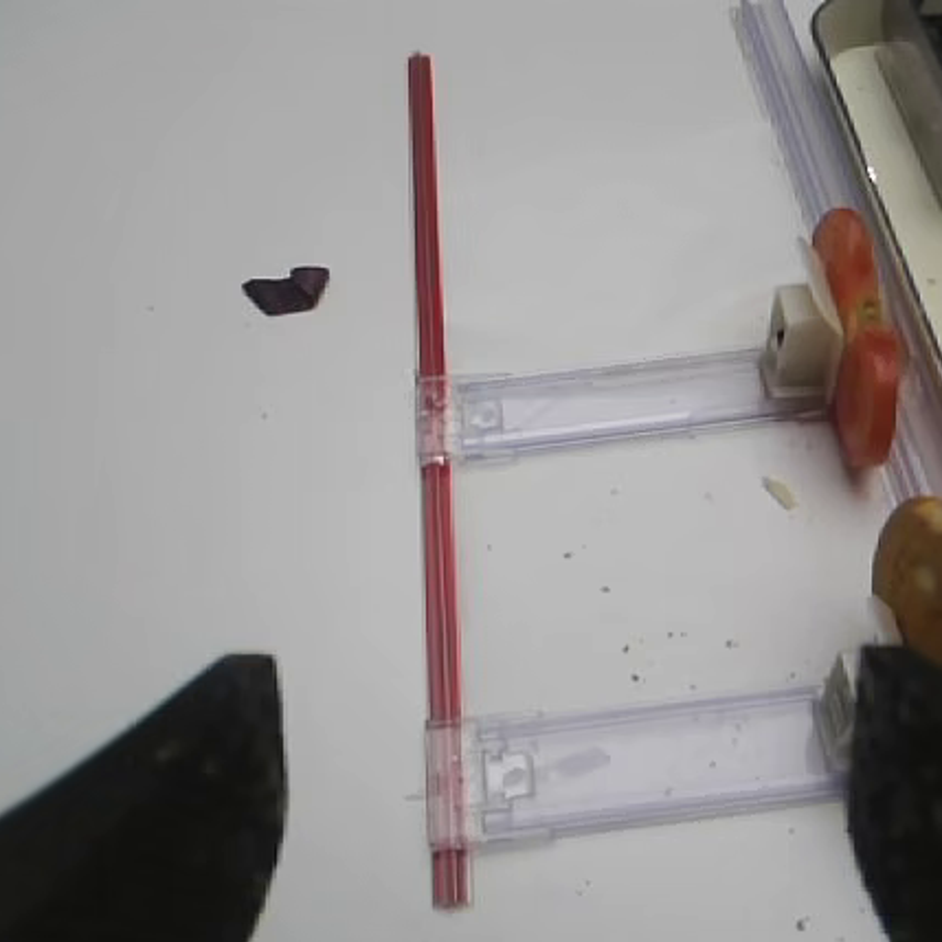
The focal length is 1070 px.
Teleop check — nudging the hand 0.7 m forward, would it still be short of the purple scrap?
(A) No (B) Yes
(A) No
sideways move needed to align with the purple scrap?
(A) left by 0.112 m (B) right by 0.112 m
(A) left by 0.112 m
